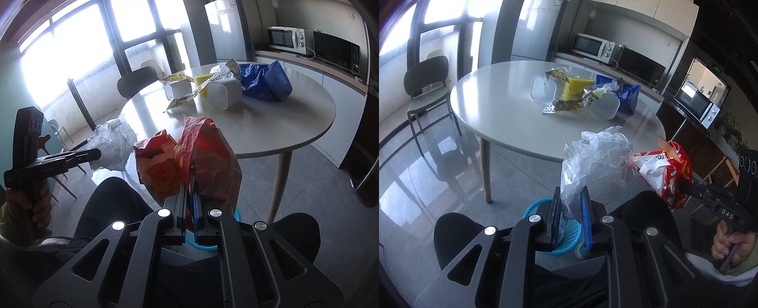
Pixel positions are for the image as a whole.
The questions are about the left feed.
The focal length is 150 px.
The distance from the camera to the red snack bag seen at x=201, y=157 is 11.8 cm.
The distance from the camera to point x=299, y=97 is 29.7 cm.
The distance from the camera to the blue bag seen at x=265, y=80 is 27.3 cm.
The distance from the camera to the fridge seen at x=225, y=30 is 123.7 cm.
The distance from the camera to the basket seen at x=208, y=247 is 51.7 cm.
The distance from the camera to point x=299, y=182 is 85.9 cm.
